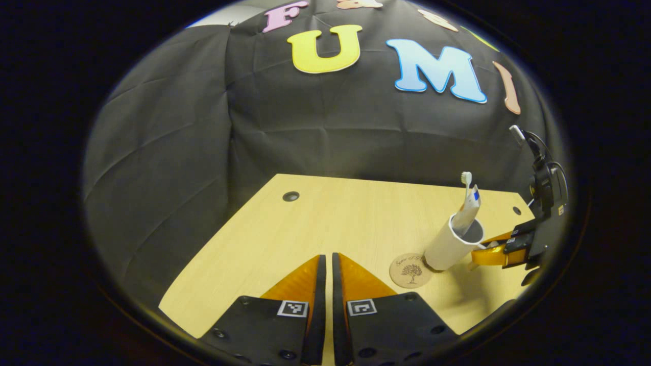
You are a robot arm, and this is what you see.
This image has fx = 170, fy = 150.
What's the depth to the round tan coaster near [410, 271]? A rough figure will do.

Approx. 9 inches

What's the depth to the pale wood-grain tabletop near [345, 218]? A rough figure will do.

Approx. 15 inches

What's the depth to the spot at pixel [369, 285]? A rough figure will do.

Approx. 3 inches

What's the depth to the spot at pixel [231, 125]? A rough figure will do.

Approx. 31 inches

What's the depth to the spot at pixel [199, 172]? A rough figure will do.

Approx. 26 inches

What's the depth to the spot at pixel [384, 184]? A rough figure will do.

Approx. 20 inches

